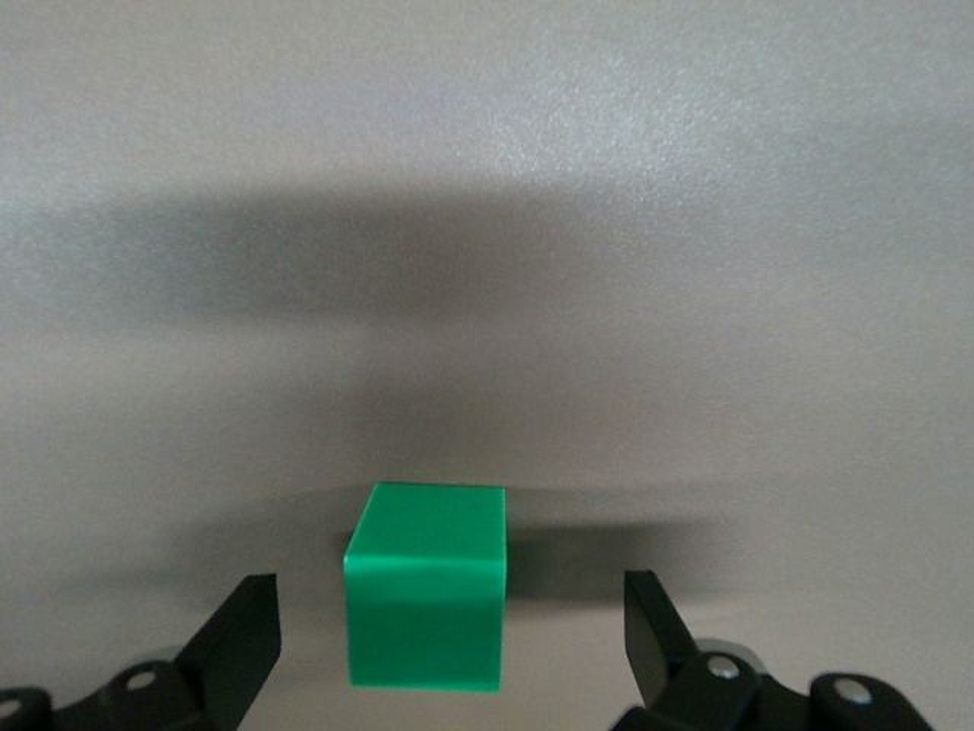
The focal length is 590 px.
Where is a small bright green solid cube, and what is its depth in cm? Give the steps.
Location: (428, 549)
Edges: (420, 689), (428, 487)
Span in pixels = √((428 − 420)² + (689 − 487)²) = 202 px
Real span ≈ 4.7 cm
Distance from the camera = focal length × real span ÷ span in pixels = 590 × 4.7 ÷ 202 = 13.7 cm
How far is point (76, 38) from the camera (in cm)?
12.6
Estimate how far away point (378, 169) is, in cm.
13.3
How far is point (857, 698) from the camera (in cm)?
9.2
